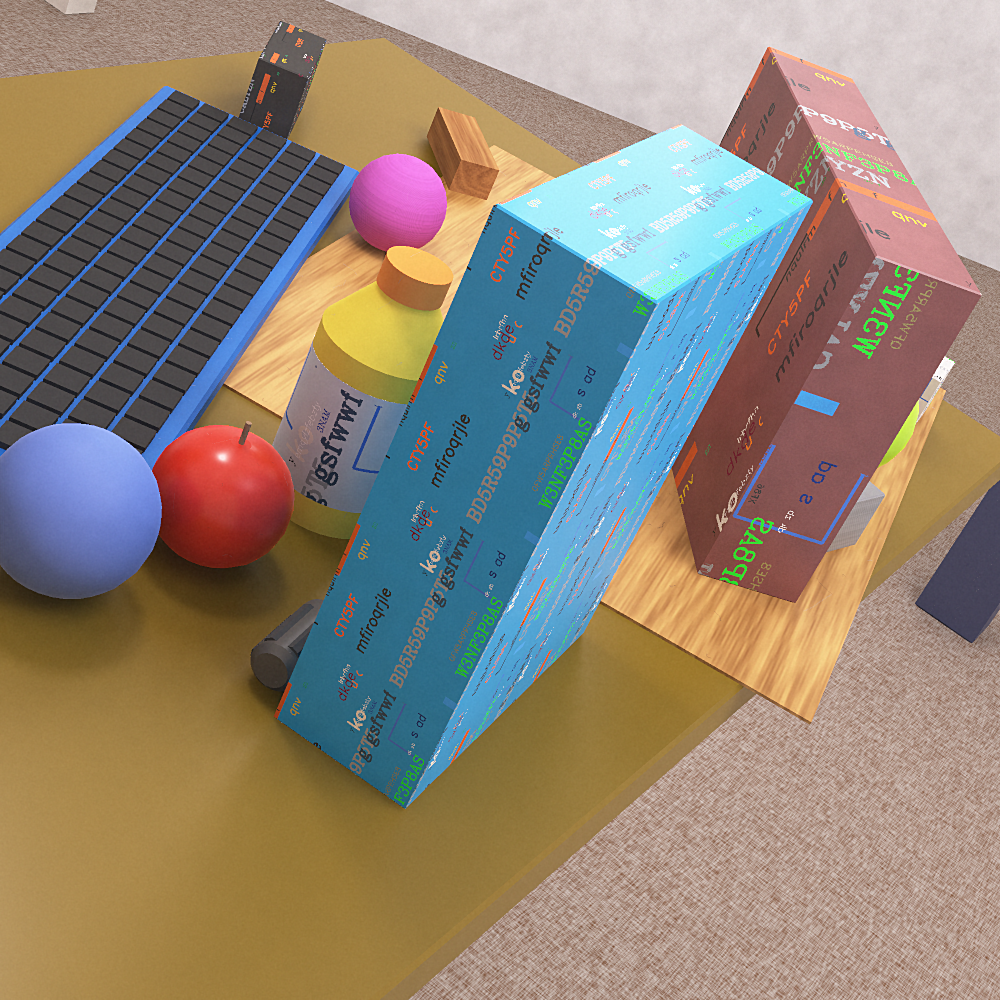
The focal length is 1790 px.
**How far apart are the point at 442,549 and the point at 883,659 in real space, point to point? Round it.**
About 1.82 metres apart.

**Looking at this photo, what's the depth of the ball @ 75,511? Round it.**
Approximately 0.65 metres.

**Order the point at 765,779 and the block @ 462,153 by distance to the camera: which is closest?**
Looks like the block @ 462,153.

